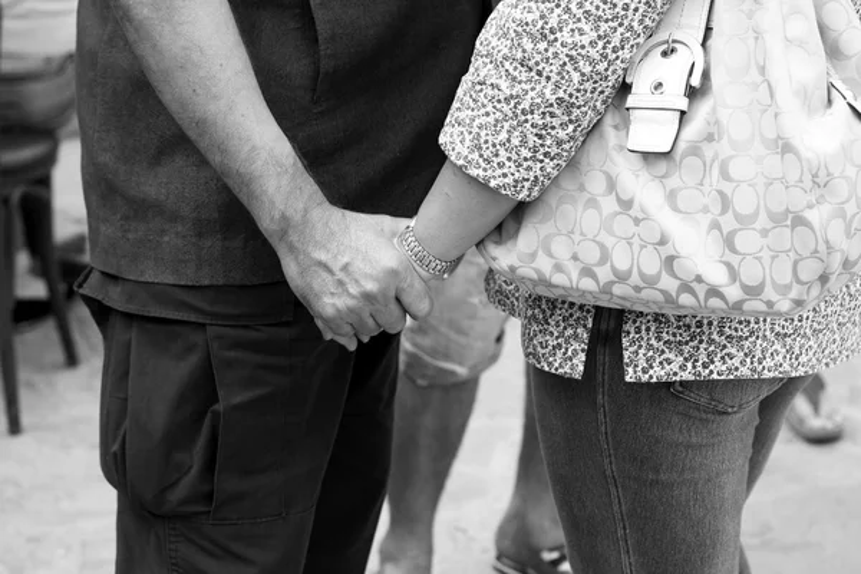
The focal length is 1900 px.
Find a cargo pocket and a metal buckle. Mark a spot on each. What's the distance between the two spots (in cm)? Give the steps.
Cargo pocket: pixel (205, 419), depth ~ 174.8 cm
Metal buckle: pixel (669, 52), depth ~ 152.4 cm
Difference in the image plane ~ 50.5 cm
Depth difference = 174.8 - 152.4 = 22.4 cm
Distance = sqrt(difference in the image plane**2 + depth difference**2) = sqrt(50.5**2 + 22.4**2) = 55.2 cm
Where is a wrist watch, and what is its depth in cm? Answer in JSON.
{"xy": [425, 254], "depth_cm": 167.6}
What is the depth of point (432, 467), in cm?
245.5
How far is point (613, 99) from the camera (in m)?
1.558
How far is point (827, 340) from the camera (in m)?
1.657
